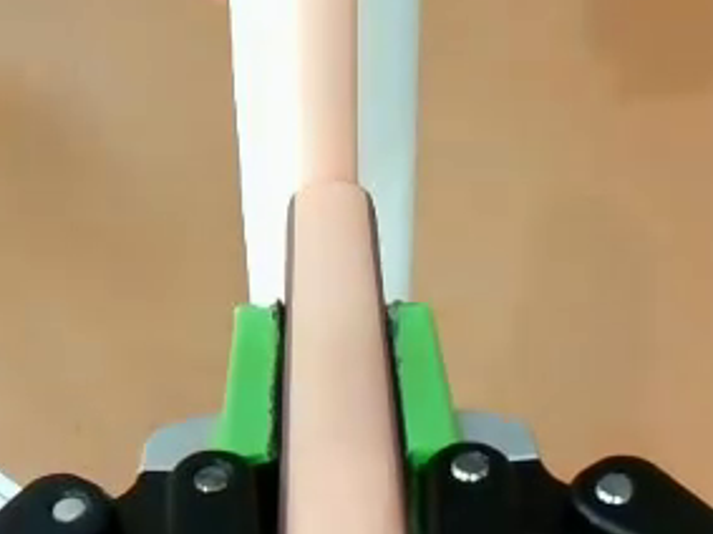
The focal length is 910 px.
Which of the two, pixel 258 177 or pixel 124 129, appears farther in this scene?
pixel 124 129

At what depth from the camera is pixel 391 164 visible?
198mm

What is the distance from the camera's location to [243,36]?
18.7cm

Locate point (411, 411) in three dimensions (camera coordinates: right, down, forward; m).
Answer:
(0.008, 0.021, 0.129)

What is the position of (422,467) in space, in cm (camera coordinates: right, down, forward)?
(0.9, 2.7, 11.9)

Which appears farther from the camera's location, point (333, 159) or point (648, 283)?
point (648, 283)

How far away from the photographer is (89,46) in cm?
46.4

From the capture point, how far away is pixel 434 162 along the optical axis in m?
0.391

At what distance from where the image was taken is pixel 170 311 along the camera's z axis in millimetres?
491

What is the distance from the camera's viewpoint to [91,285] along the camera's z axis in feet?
1.690

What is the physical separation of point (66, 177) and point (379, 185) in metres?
0.348

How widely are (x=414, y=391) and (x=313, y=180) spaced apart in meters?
0.054

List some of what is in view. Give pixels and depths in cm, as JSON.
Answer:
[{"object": "lint roller", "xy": [263, 129], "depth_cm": 19.3}]

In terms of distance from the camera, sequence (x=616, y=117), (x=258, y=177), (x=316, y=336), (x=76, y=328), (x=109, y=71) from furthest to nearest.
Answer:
(x=76, y=328) > (x=109, y=71) > (x=616, y=117) > (x=258, y=177) > (x=316, y=336)

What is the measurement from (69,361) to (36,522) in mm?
461

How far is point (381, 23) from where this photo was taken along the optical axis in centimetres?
18.2

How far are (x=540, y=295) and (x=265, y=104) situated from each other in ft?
0.744

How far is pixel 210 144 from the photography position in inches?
17.51
